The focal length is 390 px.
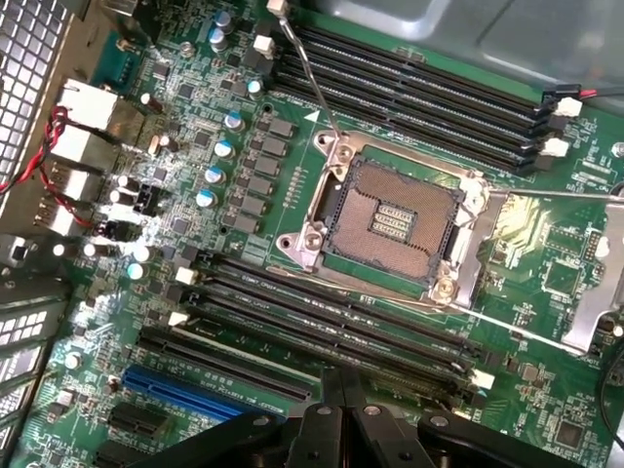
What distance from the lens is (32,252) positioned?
182mm

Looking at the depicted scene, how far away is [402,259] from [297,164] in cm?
7.2

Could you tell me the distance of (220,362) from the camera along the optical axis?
0.610ft

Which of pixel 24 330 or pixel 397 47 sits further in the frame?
pixel 397 47

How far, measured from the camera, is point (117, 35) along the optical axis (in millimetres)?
190

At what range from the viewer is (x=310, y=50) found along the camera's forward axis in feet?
0.64

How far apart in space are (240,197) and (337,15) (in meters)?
0.11

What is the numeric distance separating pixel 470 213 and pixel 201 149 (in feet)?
0.46

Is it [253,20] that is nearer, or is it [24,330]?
[24,330]

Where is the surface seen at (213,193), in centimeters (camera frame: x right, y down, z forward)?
(-4.9, -2.3, 19.3)

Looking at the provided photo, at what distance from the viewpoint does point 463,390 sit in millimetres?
182

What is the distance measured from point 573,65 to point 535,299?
0.11 metres

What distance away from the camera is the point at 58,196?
182 mm

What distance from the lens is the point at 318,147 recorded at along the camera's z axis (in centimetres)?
19.6

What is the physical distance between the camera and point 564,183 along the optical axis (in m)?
0.20

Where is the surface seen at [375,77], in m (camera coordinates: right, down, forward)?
(0.033, -0.082, 0.194)

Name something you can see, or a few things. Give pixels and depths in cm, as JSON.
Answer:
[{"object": "open CPU socket", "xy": [390, 219], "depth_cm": 19.6}]
